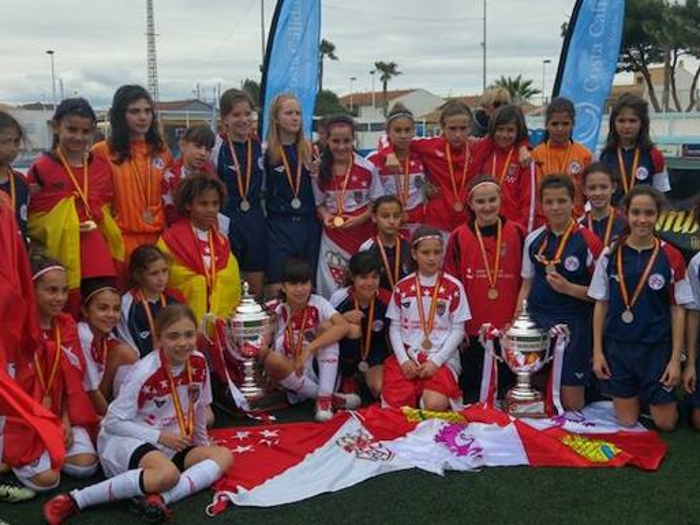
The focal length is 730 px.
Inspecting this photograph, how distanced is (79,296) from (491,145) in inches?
119

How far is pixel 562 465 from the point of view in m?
3.62

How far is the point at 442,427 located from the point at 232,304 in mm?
1567

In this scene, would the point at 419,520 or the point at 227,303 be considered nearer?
the point at 419,520

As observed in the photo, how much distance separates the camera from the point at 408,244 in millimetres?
4874

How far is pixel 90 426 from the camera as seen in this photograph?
12.1ft

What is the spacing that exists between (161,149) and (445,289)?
2.00 m

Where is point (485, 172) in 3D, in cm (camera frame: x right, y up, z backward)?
(97, 65, -530)

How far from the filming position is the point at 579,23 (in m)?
8.98

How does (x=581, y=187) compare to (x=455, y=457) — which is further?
(x=581, y=187)

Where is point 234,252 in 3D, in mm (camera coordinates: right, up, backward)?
(-833, 69, -5232)

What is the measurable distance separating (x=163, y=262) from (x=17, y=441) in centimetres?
121

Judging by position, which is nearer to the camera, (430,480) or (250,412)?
(430,480)

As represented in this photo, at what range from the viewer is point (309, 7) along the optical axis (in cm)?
1094

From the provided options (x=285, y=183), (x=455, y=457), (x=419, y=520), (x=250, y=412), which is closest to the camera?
(x=419, y=520)

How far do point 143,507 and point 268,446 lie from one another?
2.88 ft

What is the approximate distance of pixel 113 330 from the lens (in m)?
4.08

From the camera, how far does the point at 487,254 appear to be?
4643 mm

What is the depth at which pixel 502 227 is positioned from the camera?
4692 millimetres

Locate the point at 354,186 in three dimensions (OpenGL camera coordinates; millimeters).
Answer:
(29, 543, -5193)

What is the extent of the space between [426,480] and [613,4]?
7.43 m

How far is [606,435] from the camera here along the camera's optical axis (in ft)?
13.1

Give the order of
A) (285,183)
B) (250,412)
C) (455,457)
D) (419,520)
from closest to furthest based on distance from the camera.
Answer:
1. (419,520)
2. (455,457)
3. (250,412)
4. (285,183)
